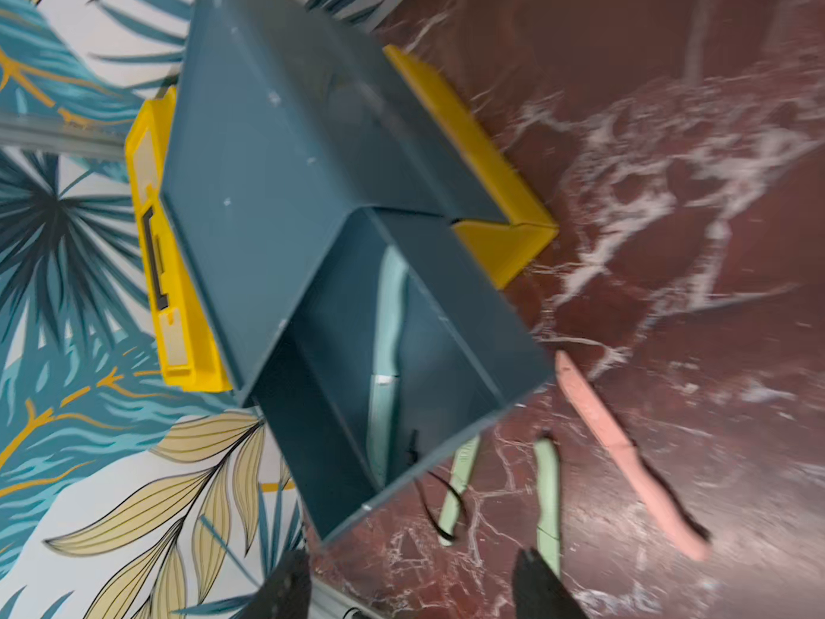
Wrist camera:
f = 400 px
Input: In the left-right direction, how far is the pink knife near (x=579, y=392) from the fingers in centimeters? Use signs: + is right.
Output: 14.3
Input: If you want to line up with the teal knife near (x=380, y=392), is it a left or a right move?
Output: left
